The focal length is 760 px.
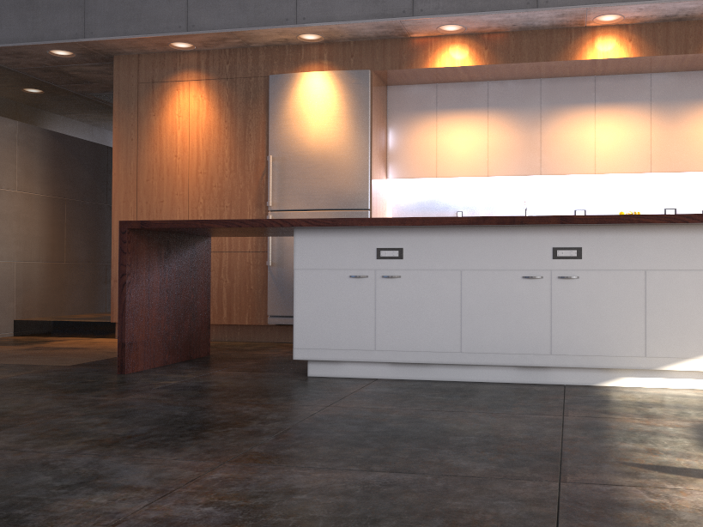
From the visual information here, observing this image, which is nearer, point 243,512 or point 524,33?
point 243,512

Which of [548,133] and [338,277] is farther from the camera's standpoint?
[548,133]

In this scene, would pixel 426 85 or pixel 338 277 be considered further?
pixel 426 85

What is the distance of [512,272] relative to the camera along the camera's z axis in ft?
14.2

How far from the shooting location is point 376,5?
6.25 meters

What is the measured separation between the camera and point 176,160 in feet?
23.9

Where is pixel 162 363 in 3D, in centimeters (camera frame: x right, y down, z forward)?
(-128, 68, 530)

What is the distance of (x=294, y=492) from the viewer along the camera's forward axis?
7.32 feet

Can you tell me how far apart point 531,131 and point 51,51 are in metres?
4.58

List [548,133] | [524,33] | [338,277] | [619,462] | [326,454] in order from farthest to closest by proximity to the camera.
1. [548,133]
2. [524,33]
3. [338,277]
4. [326,454]
5. [619,462]

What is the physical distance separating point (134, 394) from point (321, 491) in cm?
211

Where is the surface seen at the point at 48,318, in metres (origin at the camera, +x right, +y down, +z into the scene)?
(-3.05, 0.56, 7.97)

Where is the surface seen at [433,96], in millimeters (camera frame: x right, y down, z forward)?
(780, -1582, 7157)

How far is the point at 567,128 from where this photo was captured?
6.80 meters

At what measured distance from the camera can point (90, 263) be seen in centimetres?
900

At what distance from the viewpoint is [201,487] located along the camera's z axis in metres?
2.30

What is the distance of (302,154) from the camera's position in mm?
6867

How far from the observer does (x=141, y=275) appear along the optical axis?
504 centimetres

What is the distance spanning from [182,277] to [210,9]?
2.55 meters

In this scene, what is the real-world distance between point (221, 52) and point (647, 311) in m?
4.74

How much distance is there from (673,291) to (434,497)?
8.23 feet

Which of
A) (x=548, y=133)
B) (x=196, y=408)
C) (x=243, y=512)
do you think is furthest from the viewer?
(x=548, y=133)

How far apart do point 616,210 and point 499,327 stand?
124 inches
